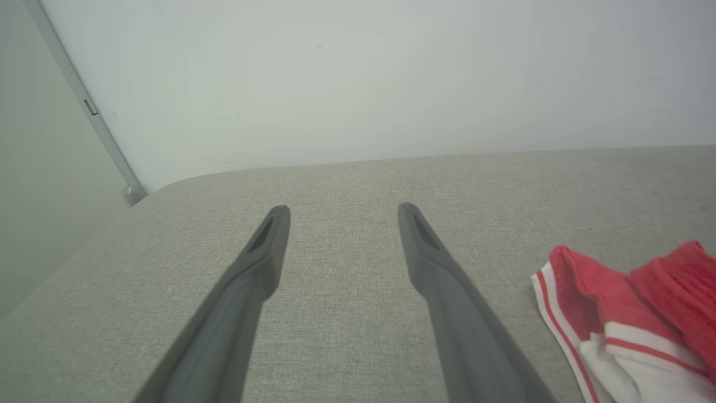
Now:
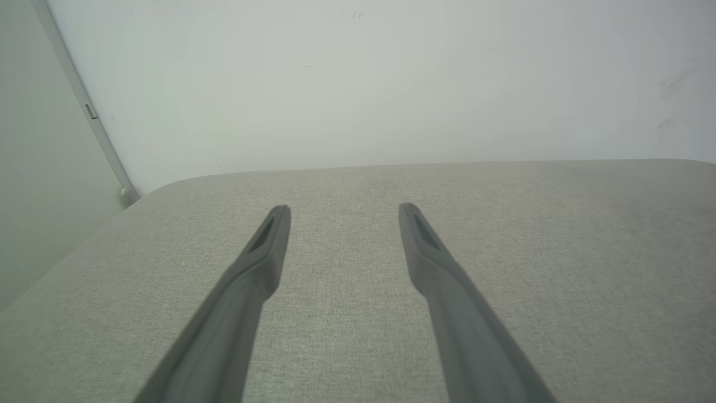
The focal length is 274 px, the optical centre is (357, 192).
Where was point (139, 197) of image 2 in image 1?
[145, 195]
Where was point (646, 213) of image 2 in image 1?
out of view
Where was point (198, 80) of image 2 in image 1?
[198, 68]
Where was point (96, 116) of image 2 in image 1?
[96, 112]
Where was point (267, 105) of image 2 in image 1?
[274, 93]
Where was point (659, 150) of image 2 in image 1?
out of view
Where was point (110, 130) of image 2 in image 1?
[112, 126]
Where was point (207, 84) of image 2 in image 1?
[208, 72]
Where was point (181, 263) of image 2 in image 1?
[168, 288]
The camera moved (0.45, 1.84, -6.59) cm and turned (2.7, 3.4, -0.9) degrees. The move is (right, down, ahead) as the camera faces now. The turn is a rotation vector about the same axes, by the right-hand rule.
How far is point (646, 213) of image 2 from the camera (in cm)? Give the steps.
Match in image 1: out of view, so can't triangulate
Depth by eye ≈ 32.3 cm
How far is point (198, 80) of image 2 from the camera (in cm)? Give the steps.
Match in image 1: (198, 68)
Lens distortion: small
With the camera's turn undone = (198, 68) rotated by (-2.7, -3.4, 0.9) degrees = (181, 76)
Parallax in x = 181 - 198 = -17 px
Pixels from centre = 181 - 357 = -176 px
Depth = (focal length · move right - pixels from centre · move ahead) / parallax = (274 · 0.45 - (-176) · (-6.59)) / (-17) = (123.3 - 1159.84) / (-17) = -1036.54 / (-17) = 61.0 cm
